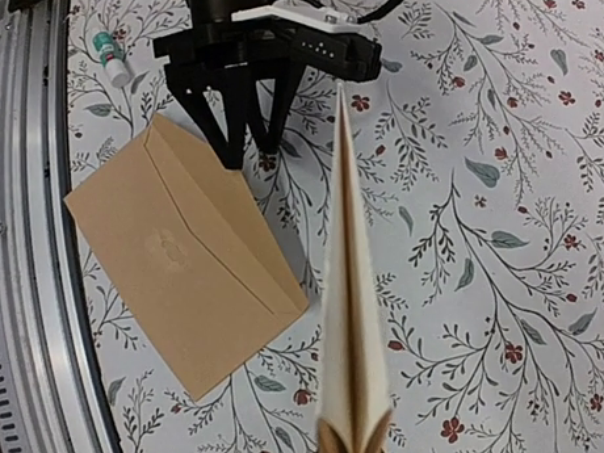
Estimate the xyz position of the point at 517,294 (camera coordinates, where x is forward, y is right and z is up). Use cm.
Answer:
(32.1, 16.9, -5.5)

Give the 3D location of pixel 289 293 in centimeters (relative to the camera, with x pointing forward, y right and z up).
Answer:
(33.4, -1.0, -5.0)

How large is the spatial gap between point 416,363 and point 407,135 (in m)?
0.185

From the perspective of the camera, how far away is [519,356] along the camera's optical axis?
0.309 m

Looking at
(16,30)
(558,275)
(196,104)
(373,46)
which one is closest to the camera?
(373,46)

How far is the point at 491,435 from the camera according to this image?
29.6 cm

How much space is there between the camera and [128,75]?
1.304 ft

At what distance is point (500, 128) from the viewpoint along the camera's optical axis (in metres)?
0.359

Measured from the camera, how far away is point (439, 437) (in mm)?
300

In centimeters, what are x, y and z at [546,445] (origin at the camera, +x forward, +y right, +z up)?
(28.7, 18.9, -17.6)

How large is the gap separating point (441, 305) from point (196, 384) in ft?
0.651

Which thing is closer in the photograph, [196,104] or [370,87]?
[196,104]

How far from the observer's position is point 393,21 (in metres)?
0.397

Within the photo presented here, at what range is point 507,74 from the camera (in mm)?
372

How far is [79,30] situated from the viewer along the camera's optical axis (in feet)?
1.429

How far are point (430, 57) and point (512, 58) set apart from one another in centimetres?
8.4

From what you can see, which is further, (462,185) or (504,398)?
(462,185)

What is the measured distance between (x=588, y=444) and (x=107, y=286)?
42.1 cm

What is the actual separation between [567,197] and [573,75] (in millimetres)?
134

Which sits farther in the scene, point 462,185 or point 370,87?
point 370,87

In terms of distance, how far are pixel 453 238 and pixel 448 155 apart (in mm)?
71

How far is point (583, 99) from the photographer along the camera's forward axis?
359 millimetres

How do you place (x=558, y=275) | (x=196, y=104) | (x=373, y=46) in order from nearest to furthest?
(x=373, y=46) → (x=196, y=104) → (x=558, y=275)
